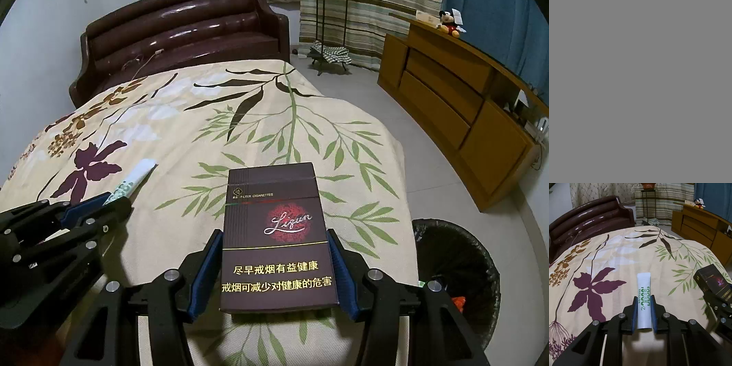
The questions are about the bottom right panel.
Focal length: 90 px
depth reading for the headboard located at 586,225 (centimeters): 132.1
closest to lens, the spot at pixel 654,207 or the floral bedspread located at 614,253: floral bedspread located at 614,253
the white tube located at 643,295 camera distance (centimeters): 11.8
the spot at pixel 653,332 camera range (centimeters): 9.3
the spot at pixel 693,278 depth value (centimeters): 14.3
